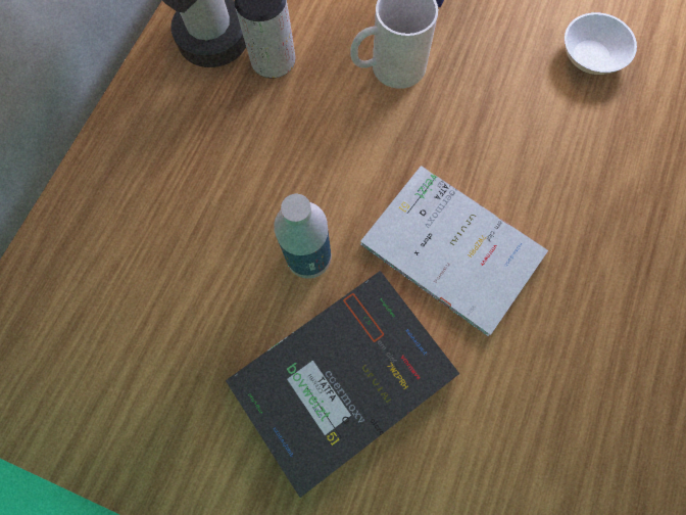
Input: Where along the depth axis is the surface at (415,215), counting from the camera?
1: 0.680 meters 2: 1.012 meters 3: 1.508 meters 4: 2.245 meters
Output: 1: 0.680 meters
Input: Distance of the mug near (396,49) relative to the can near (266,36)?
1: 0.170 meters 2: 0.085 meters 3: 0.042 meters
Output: 1: 0.170 meters
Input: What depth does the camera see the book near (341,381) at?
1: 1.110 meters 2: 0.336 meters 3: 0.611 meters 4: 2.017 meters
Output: 3: 0.611 meters
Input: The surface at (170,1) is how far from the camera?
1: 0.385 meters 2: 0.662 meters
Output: 2: 0.662 meters
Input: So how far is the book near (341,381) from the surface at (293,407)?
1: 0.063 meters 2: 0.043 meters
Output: 1: 0.063 meters
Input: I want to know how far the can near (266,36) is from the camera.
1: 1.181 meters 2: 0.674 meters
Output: 2: 0.674 meters
